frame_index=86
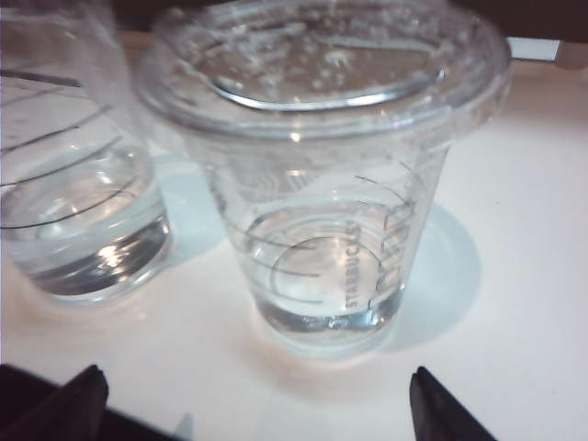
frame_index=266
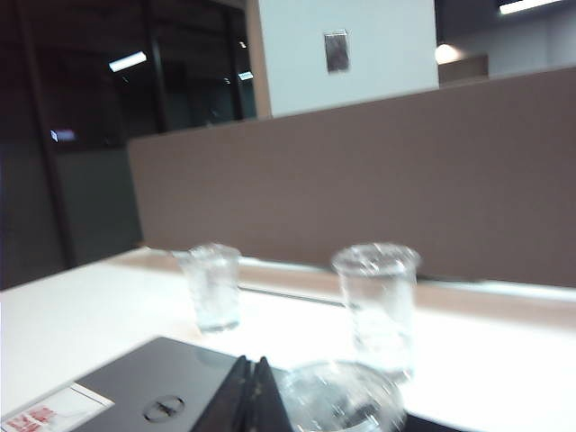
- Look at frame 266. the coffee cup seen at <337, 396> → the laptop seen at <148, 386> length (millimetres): 298
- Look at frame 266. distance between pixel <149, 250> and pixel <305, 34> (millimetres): 1397
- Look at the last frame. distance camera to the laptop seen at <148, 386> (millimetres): 478
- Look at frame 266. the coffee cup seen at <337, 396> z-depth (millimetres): 270
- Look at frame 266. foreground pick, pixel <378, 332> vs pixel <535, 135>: pixel <378, 332>
